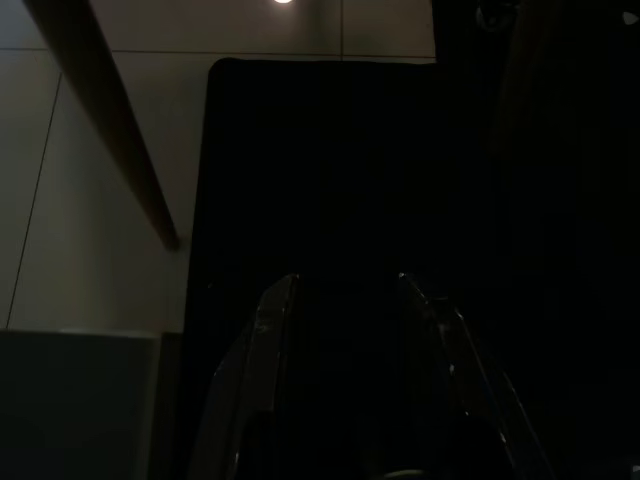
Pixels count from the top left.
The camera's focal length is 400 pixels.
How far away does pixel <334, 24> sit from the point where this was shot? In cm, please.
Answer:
about 85 cm
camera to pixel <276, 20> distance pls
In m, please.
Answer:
about 0.85 m
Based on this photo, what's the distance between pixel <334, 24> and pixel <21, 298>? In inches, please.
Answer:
about 31 in
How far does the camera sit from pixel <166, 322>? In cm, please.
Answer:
about 67 cm
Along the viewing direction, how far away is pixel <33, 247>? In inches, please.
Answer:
about 28 in
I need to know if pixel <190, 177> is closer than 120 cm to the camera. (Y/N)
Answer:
Y
